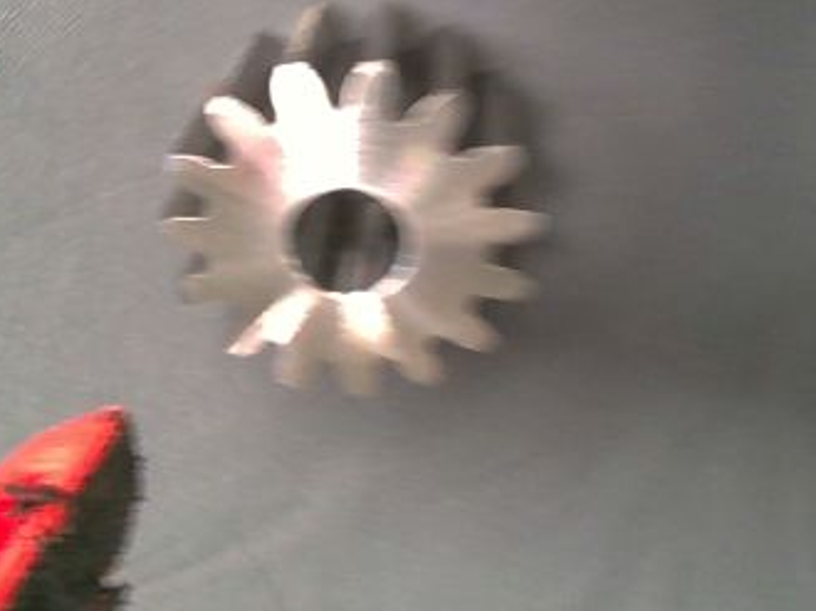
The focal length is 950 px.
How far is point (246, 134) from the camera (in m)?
0.13
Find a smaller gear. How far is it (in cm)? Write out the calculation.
Pixel: (367, 171)
Opposite edges: (164, 226), (545, 226)
Span in pixels = 545 - 164 = 381 px
Physical span ≈ 5.4 cm
Distance = focal length * physical span / span in pixels = 950 * 5.4 / 381 = 13.5 cm
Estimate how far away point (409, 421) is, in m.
0.18
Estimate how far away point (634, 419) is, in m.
0.18
